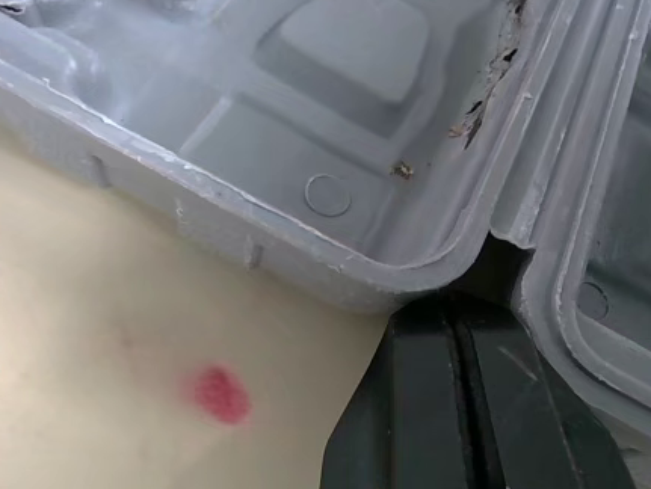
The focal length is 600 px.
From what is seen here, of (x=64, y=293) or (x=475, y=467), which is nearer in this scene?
(x=475, y=467)

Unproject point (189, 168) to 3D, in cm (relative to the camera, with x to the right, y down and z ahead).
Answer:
(-1.8, -1.0, 8.2)

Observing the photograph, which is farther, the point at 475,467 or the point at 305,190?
the point at 305,190

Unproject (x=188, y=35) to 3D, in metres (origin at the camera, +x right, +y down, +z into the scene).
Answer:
(-0.025, -0.039, 0.113)

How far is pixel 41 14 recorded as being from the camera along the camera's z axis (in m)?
0.099

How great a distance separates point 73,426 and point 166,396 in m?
0.013

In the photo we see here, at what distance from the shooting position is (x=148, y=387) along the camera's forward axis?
93 mm

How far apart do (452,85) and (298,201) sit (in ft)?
0.138

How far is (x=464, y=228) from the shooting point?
8.3cm

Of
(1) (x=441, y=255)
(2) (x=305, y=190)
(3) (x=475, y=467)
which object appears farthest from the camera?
(2) (x=305, y=190)

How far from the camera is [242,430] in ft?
0.301

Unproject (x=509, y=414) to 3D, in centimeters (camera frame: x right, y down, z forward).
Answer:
(1.9, 1.8, 6.1)

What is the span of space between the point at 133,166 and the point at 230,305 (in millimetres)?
27

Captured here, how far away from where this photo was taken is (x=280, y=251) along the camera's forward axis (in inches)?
3.32

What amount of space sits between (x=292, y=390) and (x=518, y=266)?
0.131 ft

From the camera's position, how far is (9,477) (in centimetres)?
8.5

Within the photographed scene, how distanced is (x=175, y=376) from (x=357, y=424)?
3.8 centimetres

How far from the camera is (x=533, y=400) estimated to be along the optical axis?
0.062 metres

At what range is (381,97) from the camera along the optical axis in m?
0.115

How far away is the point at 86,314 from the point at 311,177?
0.140ft

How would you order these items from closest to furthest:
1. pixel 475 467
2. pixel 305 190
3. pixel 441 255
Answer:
pixel 475 467, pixel 441 255, pixel 305 190

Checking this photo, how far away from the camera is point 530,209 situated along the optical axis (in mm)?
86
